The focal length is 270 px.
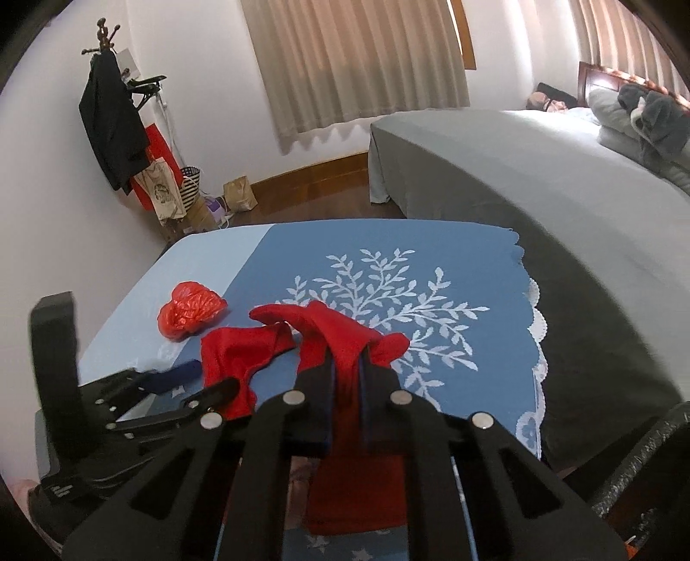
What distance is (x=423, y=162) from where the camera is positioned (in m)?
0.830

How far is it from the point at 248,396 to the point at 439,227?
0.264 m

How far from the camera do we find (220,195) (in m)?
1.883

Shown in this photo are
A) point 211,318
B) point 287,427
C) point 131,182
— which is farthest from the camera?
point 131,182

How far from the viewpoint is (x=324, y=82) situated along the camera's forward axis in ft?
4.715

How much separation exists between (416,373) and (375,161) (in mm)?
1469

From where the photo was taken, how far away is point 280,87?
4.594 ft

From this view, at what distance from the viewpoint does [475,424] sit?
65 mm

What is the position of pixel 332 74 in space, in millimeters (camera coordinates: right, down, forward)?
(-99, -1422, 1378)

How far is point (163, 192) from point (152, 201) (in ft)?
0.278

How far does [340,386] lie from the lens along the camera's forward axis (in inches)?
3.90

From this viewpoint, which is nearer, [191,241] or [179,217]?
[191,241]

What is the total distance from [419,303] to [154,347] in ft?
0.983

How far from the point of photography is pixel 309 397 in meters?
0.081

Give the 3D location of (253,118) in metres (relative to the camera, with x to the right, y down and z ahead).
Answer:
(-0.675, -1.187, 1.553)

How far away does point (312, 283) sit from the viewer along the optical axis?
0.268m

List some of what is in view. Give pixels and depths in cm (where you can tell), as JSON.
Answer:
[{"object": "red fabric bag", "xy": [341, 345], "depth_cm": 10.8}, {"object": "coat stand", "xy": [104, 37]}, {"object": "blue cloth", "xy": [453, 255], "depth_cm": 25.3}, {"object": "grey cover", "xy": [518, 173], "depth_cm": 47.9}]

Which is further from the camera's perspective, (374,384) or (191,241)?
(191,241)
